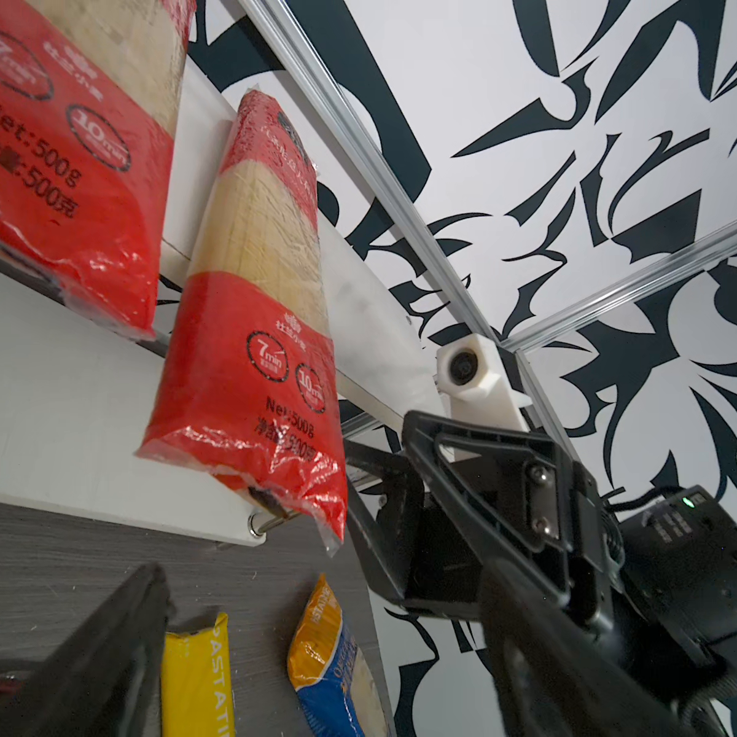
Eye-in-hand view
How far vertically does the narrow red pack seen at 246,405 sit from the gripper's forward line, in the gripper's own frame? Measure in cm.
1.4 cm up.
Do you need to move left to be aligned with the narrow red pack seen at 246,405?
Yep.
How deep is the narrow red pack seen at 246,405 relative to the fingertips, in the gripper's pointing direction? Measure in cm.
4.9 cm.
